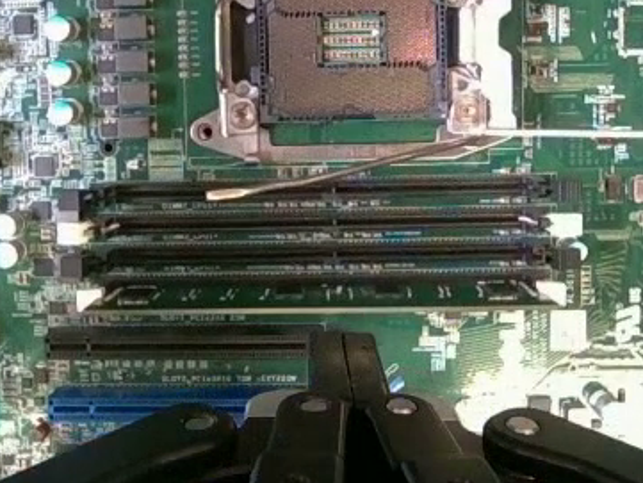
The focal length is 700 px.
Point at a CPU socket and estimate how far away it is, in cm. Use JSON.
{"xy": [337, 38], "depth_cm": 21.9}
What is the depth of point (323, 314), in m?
0.22
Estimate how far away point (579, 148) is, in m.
0.22
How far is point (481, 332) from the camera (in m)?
0.22
